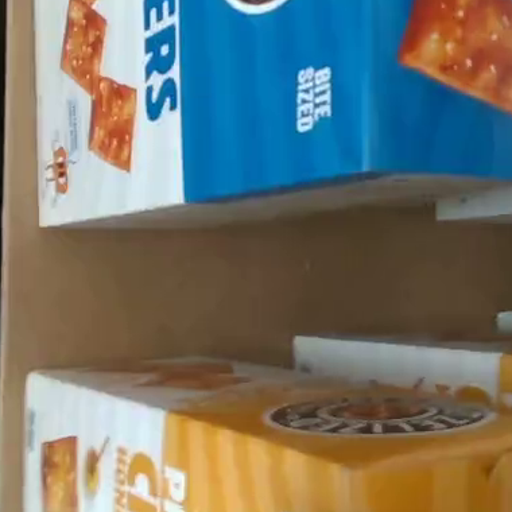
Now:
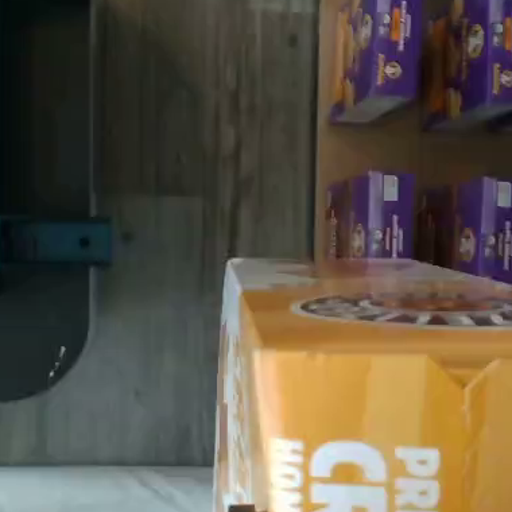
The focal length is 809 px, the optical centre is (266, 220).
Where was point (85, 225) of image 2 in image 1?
out of view
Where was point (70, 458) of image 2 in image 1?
out of view
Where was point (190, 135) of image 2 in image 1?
out of view
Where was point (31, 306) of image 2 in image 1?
out of view
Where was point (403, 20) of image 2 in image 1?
out of view
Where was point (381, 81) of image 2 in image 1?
out of view
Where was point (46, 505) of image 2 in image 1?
out of view
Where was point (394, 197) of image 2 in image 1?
out of view
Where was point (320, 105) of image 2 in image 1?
out of view
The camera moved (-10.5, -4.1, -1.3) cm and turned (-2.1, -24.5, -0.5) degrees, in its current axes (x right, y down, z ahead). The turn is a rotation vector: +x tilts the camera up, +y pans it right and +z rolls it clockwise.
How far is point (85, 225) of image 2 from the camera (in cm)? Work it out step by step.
Same point in image 1: out of view, so can't triangulate
Estimated depth ≈ 68.8 cm
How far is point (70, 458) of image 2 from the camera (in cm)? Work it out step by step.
Same point in image 1: out of view, so can't triangulate
Estimated depth ≈ 102.7 cm
